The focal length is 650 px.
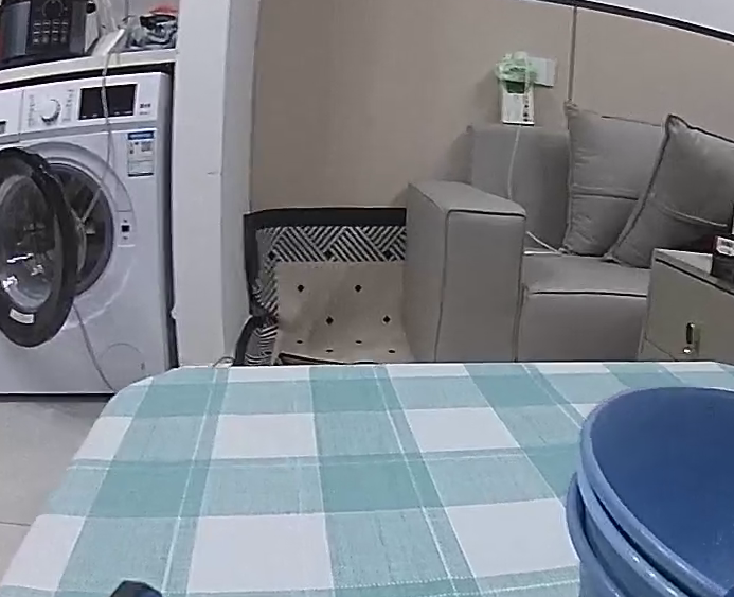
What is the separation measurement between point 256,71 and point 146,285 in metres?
0.84

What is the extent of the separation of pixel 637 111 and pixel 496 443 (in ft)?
6.46

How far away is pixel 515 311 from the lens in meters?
1.44

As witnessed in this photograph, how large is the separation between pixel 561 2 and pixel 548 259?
3.142 feet

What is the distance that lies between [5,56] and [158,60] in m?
0.49

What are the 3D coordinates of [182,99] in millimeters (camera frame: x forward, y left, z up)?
(1533, 464, 504)

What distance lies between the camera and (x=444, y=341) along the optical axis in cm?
146.3

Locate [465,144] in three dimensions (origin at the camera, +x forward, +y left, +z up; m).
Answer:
(2.100, -0.314, 0.514)

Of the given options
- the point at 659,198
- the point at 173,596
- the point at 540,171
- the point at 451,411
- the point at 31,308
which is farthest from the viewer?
the point at 540,171

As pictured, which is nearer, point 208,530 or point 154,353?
point 208,530

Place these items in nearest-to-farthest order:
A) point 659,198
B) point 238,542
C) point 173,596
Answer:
point 173,596, point 238,542, point 659,198

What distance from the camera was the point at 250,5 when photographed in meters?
1.80

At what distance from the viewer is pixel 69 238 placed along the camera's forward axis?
1348mm

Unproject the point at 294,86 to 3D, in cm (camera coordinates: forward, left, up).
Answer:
(204.8, 24.5, 69.5)

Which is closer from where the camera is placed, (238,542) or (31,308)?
(238,542)

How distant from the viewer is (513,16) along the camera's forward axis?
78.79 inches

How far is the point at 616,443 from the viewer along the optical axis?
7.86 inches

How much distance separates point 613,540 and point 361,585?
19.7 centimetres

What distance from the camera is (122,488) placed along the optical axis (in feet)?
1.31

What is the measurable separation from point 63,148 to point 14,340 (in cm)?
48.6

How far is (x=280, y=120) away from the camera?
2073 millimetres

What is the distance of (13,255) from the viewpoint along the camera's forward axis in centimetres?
150.6

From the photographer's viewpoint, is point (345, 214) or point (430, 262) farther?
point (345, 214)
